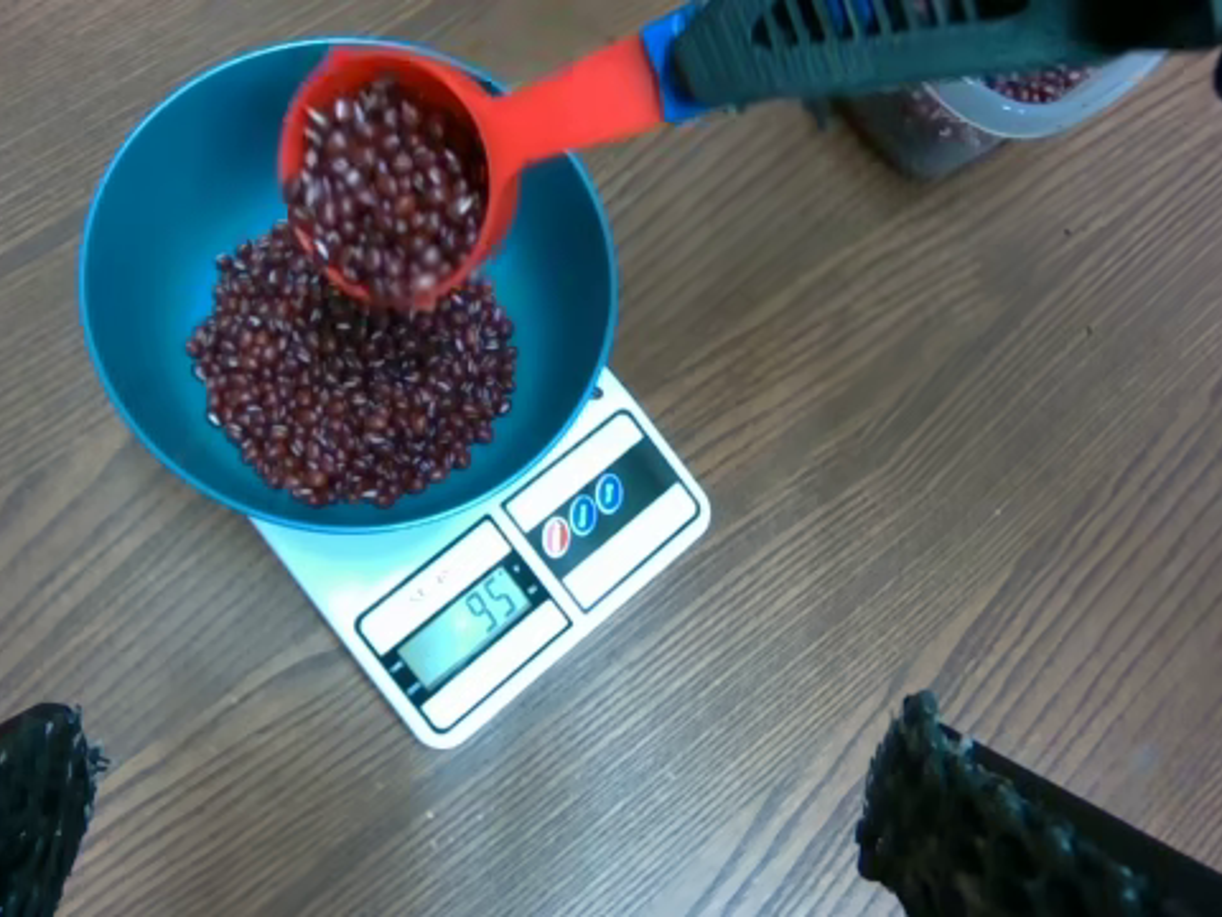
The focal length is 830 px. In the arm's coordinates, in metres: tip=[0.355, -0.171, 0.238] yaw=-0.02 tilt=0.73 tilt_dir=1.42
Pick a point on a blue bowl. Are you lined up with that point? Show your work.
Blue bowl: at (189, 199)
Spot straight below the gripper: (423, 705)
Error right in the picture ≈ -0.090 m
Error up in the picture ≈ 0.172 m
Picture right, in the arm's axes = (cos(yaw), sin(yaw)) = (cos(-0.02), sin(-0.02)) = (1.000, -0.020)
Picture up, in the arm's axes = (-sin(yaw), cos(yaw)) = (0.020, 1.000)
Move = error right × picture right + error up × picture up = -0.090 × (1.000, -0.020) + 0.172 × (0.020, 1.000) = (-0.087, 0.174) m
Target = tip + move = (0.355, -0.171) + (-0.087, 0.174) = (0.268, 0.003) m
Length of the move = √((-0.087)² + 0.174²) = 0.195 m
Lined up (within 0.02 m)? 0.195 ≥ 0.02, so no
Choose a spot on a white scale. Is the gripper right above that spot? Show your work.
White scale: at (467, 597)
Spot straight below the gripper: (423, 705)
Error right in the picture ≈ 0.015 m
Error up in the picture ≈ 0.041 m
Picture right, in the arm's axes = (cos(yaw), sin(yaw)) = (cos(-0.02), sin(-0.02)) = (1.000, -0.020)
Picture up, in the arm's axes = (-sin(yaw), cos(yaw)) = (0.020, 1.000)
Move = error right × picture right + error up × picture up = 0.015 × (1.000, -0.020) + 0.041 × (0.020, 1.000) = (0.016, 0.041) m
Target = tip + move = (0.355, -0.171) + (0.016, 0.041) = (0.371, -0.130) m
Length of the move = √(0.016² + 0.041²) = 0.044 m
Lined up (within 0.02 m)? 0.044 ≥ 0.02, so no
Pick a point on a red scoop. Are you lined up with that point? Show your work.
Red scoop: at (589, 105)
Spot straight below the gripper: (423, 705)
Error right in the picture ≈ 0.027 m
Error up in the picture ≈ 0.136 m
Picture right, in the arm's axes = (cos(yaw), sin(yaw)) = (cos(-0.02), sin(-0.02)) = (1.000, -0.020)
Picture up, in the arm's axes = (-sin(yaw), cos(yaw)) = (0.020, 1.000)
Move = error right × picture right + error up × picture up = 0.027 × (1.000, -0.020) + 0.136 × (0.020, 1.000) = (0.030, 0.135) m
Target = tip + move = (0.355, -0.171) + (0.030, 0.135) = (0.385, -0.036) m
Length of the move = √(0.030² + 0.135²) = 0.138 m
Lined up (within 0.02 m)? 0.138 ≥ 0.02, so no
